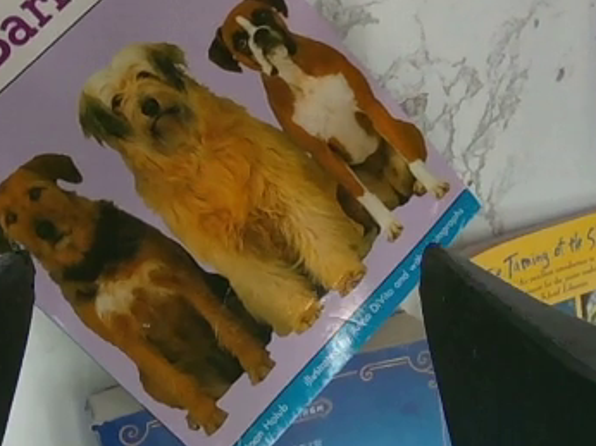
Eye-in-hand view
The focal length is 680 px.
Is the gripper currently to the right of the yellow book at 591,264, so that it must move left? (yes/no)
No
